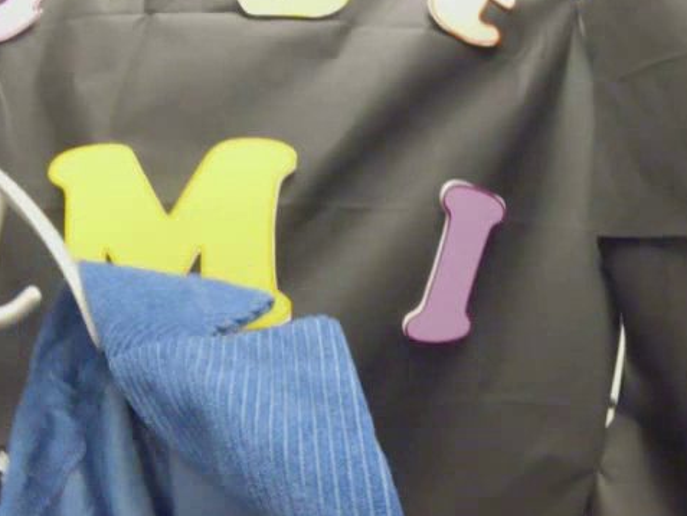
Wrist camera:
What is the depth value of the point at [517, 257]? Answer in millimeters.

708 millimetres

What's the camera depth reading for the point at [190, 193]? Answer in millimeters.

585 millimetres

Please report the distance between the lens and the point at [463, 84]. Answer in millimeters.

743 millimetres

camera to the point at [355, 131] distance pls
Answer in millimeters.

666 millimetres

Camera-to-point at [681, 366] range? Answer in millimeters.

531 millimetres

